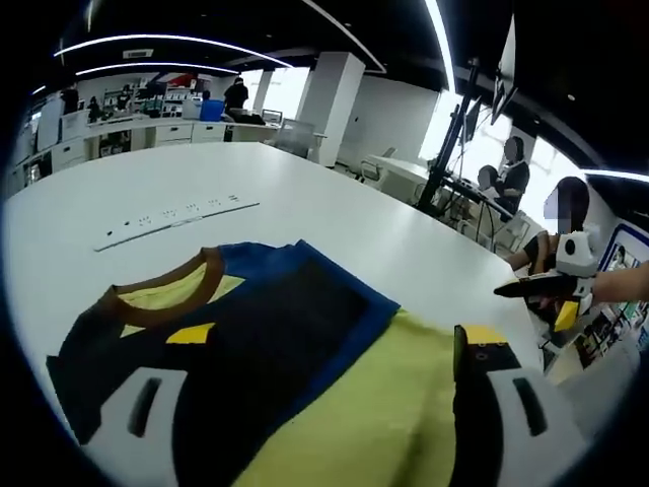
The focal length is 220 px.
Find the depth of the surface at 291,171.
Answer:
Looks like 59.8 centimetres.
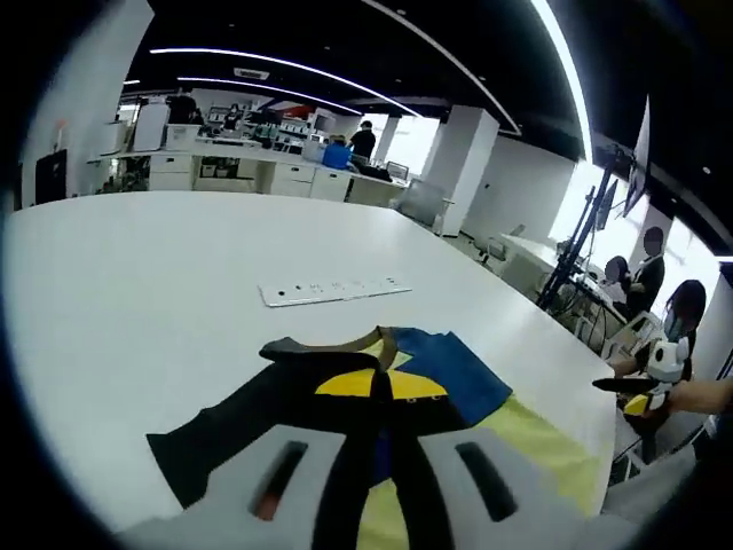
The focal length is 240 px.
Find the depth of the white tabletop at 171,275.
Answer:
Looks like 27.6 centimetres.
